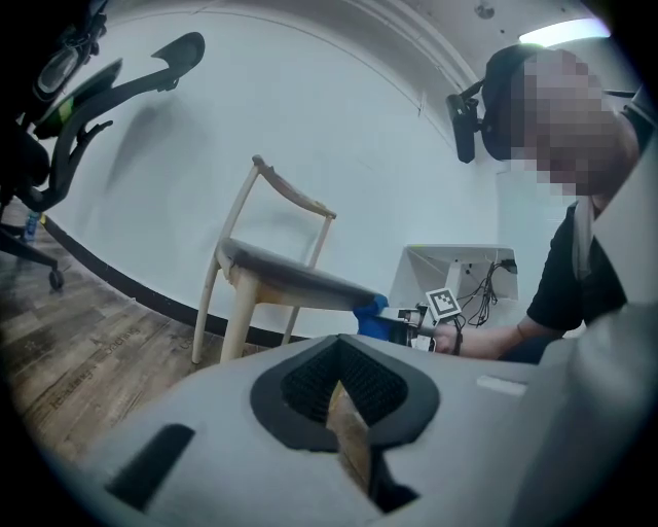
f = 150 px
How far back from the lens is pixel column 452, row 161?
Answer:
Depth: 125.6 cm.
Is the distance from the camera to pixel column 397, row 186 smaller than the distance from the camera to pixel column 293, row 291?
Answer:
No.
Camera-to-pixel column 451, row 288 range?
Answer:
About 69.8 cm from the camera.
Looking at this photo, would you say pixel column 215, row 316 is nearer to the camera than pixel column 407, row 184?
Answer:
Yes.
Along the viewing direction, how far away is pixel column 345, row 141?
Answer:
The depth is 74.9 cm.
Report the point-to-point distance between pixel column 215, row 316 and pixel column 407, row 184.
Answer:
Just about 134.5 cm.
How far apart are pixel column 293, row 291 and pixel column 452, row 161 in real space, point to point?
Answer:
Approximately 206.8 cm.
